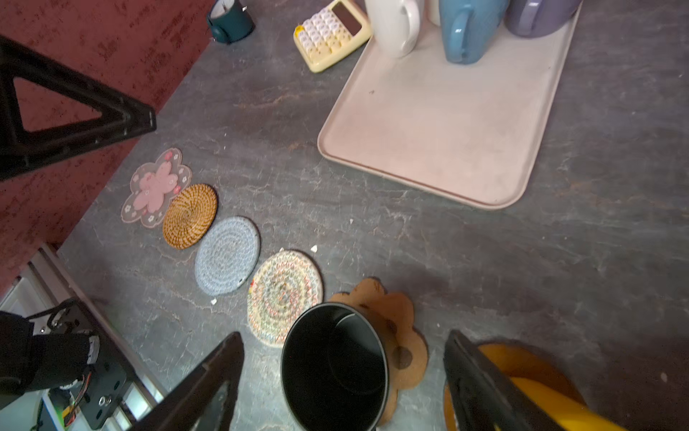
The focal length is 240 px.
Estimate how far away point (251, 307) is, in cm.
30.9
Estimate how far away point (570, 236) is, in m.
0.241
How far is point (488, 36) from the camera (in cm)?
30.7
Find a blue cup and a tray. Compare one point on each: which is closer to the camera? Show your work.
Blue cup: at (470, 18), depth ≈ 27.9 cm
Tray: at (436, 124), depth ≈ 32.7 cm
Compare the depths: 27.9 < 32.7
Closer to the camera: blue cup
